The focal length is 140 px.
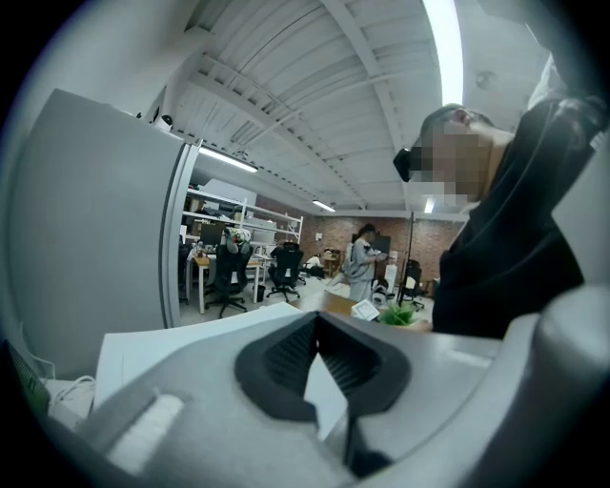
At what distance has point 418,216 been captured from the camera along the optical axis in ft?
12.511

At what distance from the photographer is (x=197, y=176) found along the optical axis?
2807 millimetres

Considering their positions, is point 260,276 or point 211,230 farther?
point 260,276

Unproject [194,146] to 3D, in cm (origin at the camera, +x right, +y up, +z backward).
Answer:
(-37.5, 31.6, -34.4)

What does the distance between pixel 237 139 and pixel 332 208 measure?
11.043ft

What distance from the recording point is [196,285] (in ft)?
7.618

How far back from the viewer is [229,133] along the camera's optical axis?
6.429 feet

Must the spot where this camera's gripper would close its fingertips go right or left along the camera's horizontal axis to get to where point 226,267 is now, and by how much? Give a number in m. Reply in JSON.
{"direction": "left", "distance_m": 1.100}

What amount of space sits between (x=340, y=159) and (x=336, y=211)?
260.8 cm

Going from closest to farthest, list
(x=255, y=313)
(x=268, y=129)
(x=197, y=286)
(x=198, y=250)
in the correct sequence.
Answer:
1. (x=255, y=313)
2. (x=268, y=129)
3. (x=198, y=250)
4. (x=197, y=286)

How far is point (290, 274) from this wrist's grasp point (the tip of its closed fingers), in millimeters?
2567

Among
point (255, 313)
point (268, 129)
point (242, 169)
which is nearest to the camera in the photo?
point (255, 313)

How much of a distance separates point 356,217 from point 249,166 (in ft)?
12.254

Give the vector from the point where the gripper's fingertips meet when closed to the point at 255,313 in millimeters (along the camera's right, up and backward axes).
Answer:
(-147, -129, -228)

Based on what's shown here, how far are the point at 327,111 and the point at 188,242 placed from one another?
2.956 metres

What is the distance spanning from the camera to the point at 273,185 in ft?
12.592

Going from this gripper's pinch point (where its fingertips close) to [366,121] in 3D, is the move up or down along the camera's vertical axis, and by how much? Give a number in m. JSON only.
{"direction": "up", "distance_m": 1.671}

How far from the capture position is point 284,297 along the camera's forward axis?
2637 mm

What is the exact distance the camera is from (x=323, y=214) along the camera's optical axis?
17.559 ft

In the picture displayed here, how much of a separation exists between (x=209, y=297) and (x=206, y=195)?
181.6 cm

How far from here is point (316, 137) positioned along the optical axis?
2.018 metres

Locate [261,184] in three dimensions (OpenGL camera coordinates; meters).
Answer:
(-1.292, 1.572, -3.613)

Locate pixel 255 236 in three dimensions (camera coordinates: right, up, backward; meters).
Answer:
(-1.757, 0.194, -4.537)

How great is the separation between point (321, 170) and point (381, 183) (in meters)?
1.608

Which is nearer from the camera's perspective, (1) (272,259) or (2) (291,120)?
(2) (291,120)

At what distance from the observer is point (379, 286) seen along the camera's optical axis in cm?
334.0

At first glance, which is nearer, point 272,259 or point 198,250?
point 198,250
